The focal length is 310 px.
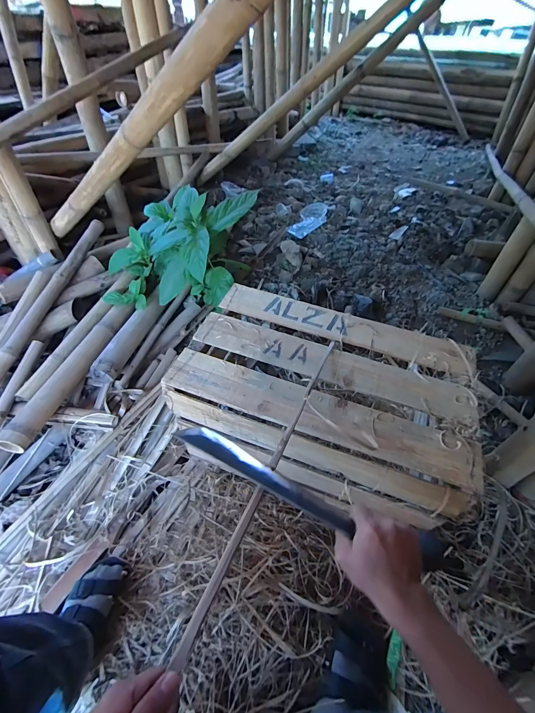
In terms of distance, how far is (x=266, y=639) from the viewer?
0.595 metres

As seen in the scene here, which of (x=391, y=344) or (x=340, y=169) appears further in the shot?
(x=340, y=169)

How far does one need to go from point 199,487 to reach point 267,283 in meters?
0.963

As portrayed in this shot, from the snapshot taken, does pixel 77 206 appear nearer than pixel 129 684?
No

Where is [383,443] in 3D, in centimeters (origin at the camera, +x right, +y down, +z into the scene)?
(19.9, 15.0, 52.6)

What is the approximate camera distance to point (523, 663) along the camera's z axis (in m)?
0.545

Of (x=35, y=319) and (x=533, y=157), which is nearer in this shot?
(x=35, y=319)

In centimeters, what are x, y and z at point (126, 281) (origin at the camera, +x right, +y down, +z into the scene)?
(-54.9, -29.1, 119.6)

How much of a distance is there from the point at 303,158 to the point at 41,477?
2567 millimetres

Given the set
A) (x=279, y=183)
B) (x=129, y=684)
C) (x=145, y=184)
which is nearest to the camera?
(x=129, y=684)

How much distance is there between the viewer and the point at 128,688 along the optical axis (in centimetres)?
25.5

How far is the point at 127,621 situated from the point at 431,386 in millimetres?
780

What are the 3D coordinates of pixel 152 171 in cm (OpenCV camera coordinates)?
(-64.3, -103.8, 172.2)

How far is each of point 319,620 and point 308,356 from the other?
1.773 feet

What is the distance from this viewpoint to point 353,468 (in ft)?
1.801

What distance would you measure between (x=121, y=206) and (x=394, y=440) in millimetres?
1587

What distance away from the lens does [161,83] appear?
616 mm

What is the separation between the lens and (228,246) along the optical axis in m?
1.577

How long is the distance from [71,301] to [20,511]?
683mm

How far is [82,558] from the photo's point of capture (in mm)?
692

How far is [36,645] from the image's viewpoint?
1.399ft

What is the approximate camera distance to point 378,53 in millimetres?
1672

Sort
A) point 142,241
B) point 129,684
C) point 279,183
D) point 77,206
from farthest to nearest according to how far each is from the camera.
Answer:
point 279,183, point 142,241, point 77,206, point 129,684
